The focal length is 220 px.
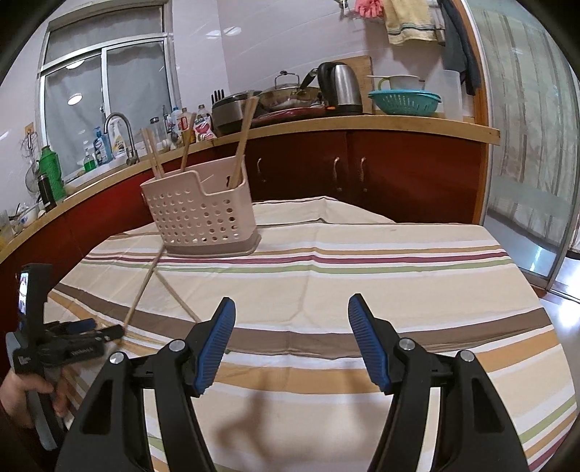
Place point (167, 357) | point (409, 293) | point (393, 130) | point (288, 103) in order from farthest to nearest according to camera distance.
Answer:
point (288, 103), point (393, 130), point (409, 293), point (167, 357)

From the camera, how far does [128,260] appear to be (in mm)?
391

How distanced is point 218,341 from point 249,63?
1.79 meters

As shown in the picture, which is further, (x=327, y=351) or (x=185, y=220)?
(x=185, y=220)

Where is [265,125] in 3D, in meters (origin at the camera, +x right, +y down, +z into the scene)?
(-0.112, -0.517, 0.867)

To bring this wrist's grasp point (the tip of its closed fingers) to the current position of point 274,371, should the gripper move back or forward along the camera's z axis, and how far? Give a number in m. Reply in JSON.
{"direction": "forward", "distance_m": 0.040}

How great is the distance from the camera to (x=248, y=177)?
0.92 meters

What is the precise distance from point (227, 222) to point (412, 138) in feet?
1.53

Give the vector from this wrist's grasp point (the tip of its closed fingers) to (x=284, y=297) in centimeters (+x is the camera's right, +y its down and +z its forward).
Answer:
(-0.8, 2.3, 11.9)

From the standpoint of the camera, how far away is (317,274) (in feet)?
0.90

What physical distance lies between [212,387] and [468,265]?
0.34 metres

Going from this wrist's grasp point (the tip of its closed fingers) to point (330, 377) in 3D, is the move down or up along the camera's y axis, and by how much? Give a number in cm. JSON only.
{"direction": "down", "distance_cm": 7.1}

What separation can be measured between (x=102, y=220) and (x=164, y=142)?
0.76m

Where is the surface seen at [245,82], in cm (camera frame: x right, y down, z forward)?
(-34.0, -122.7, 133.0)

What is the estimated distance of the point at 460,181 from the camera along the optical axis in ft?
1.33

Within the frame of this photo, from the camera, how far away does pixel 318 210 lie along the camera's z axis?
0.48 m

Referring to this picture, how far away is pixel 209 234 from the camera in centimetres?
33.1

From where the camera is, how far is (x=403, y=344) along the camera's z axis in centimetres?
7.3

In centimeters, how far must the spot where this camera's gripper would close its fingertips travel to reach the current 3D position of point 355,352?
9.1

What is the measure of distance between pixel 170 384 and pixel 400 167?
1.987 ft

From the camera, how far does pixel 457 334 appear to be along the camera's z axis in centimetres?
15.8

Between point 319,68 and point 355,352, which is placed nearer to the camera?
point 355,352

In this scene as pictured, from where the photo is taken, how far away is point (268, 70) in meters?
1.17

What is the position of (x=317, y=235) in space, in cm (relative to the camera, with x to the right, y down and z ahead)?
(4.2, -1.5, 35.4)

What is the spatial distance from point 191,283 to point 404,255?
0.998 ft

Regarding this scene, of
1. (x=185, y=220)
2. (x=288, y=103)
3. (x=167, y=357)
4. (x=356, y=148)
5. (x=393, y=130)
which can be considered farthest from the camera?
(x=288, y=103)

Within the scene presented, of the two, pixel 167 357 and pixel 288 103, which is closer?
pixel 167 357
